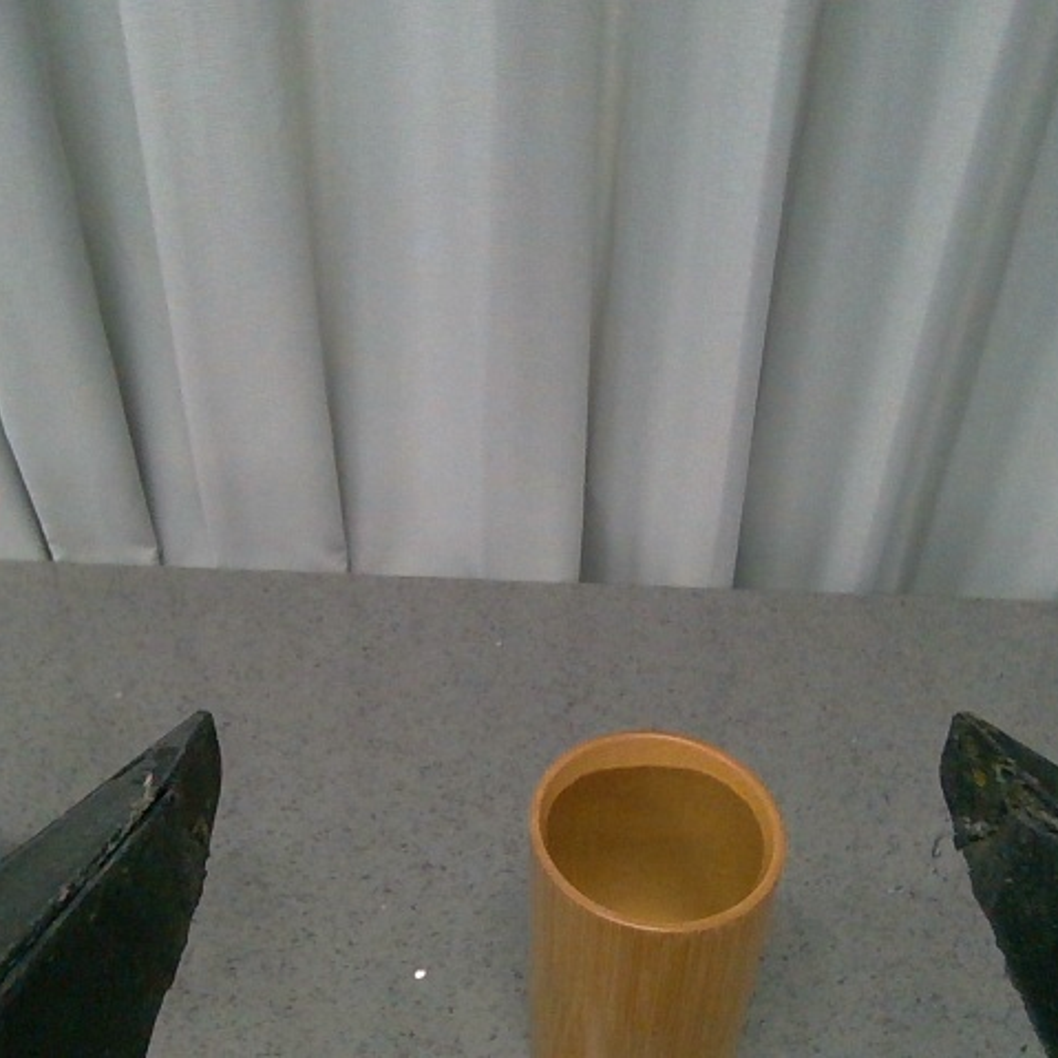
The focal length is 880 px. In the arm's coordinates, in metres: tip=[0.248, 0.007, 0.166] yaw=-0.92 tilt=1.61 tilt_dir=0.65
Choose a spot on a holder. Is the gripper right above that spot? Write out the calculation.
Holder: pixel (654, 897)
Spot straight below the gripper: below the picture
Error right in the picture ≈ 0.049 m
Error up in the picture ≈ 0.157 m
Picture right, in the arm's axes = (cos(yaw), sin(yaw)) = (cos(-0.92), sin(-0.92)) = (0.606, -0.796)
Picture up, in the arm's axes = (-sin(yaw), cos(yaw)) = (0.796, 0.606)
Move = error right · picture right + error up · picture up = 0.049 · (0.606, -0.796) + 0.157 · (0.796, 0.606) = (0.155, 0.056) m
New position = tip + move = (0.248, 0.007) + (0.155, 0.056) = (0.403, 0.063) m
Distance to move = √(0.155² + 0.056²) = 0.165 m
Lined up (within 0.02 m)? 0.165 ≥ 0.02, so no
